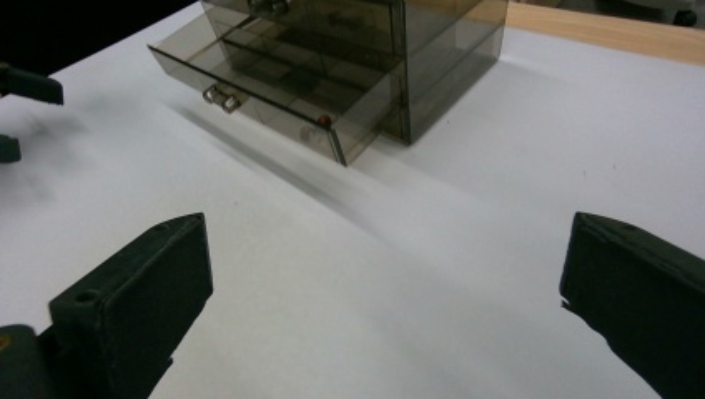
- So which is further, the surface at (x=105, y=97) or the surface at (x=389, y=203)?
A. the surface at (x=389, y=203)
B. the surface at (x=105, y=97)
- B
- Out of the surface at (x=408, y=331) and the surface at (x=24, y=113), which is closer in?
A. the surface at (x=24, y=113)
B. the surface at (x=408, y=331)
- B
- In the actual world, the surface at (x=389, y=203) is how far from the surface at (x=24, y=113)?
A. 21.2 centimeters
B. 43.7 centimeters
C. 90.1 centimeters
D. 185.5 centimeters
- B
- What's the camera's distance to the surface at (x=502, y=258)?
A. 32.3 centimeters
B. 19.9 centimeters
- B
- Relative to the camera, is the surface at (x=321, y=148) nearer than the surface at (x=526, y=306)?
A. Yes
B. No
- B
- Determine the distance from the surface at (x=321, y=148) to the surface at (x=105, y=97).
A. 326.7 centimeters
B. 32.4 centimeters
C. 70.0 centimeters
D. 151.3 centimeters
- B
